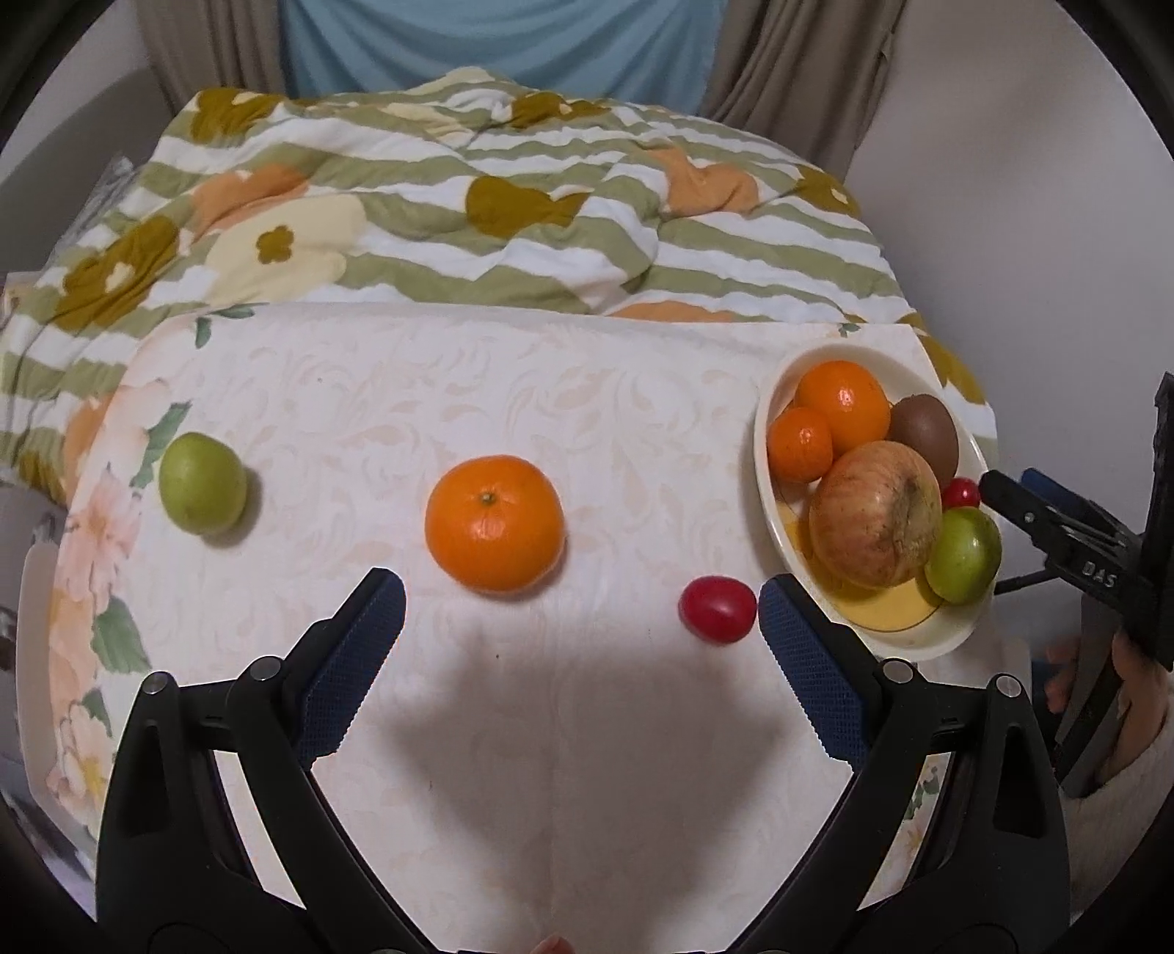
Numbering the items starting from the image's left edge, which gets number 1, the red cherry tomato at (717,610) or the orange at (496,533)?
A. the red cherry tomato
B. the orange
B. the orange
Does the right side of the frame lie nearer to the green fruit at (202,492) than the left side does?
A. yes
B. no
B. no
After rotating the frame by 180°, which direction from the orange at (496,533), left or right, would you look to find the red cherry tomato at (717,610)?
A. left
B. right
A. left
